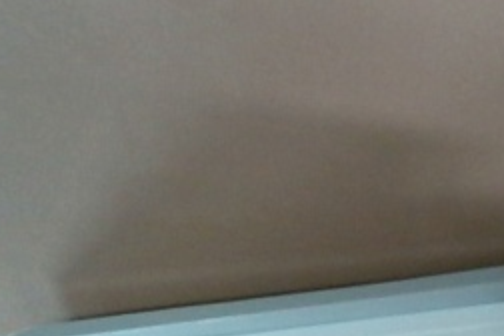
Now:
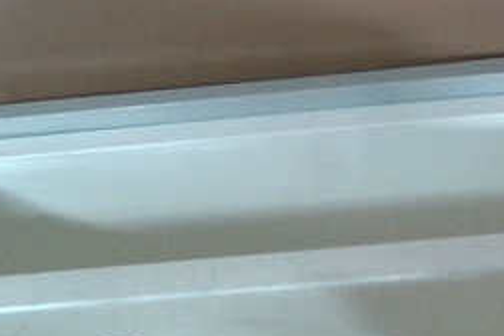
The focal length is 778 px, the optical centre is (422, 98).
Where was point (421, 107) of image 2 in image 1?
[487, 309]
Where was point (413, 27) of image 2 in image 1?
[475, 232]
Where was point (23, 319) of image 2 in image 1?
out of view
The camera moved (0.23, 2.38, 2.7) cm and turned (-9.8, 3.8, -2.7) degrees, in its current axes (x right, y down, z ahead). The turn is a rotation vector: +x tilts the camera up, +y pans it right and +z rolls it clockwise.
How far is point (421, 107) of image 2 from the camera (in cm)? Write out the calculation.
Match in image 1: (487, 309)
Lens distortion: small
With the camera's turn undone = (487, 309) rotated by (9.8, -3.8, 2.7) degrees = (427, 172)
Shift in y = 172 - 107 = 65 px
Pixels from centre = 172 - 98 = 74 px
Depth = (focal length * move down - pixels from centre * move ahead) / shift = (778 * 2.38 - 74 * 2.7) / 65 = (1851.64 - 199.8) / 65 = 1651.84 / 65 = 25.4 cm
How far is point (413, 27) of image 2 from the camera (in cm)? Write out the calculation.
Match in image 1: (475, 232)
Lens distortion: small
With the camera's turn undone = (475, 232) rotated by (9.8, -3.8, 2.7) degrees = (420, 99)
Shift in y = 99 - 27 = 72 px
Pixels from centre = 99 - 98 = 1 px
Depth = (focal length * move down - pixels from centre * move ahead) / shift = (778 * 2.38 - 1 * 2.7) / 72 = (1851.64 - 2.7) / 72 = 1848.94 / 72 = 25.7 cm
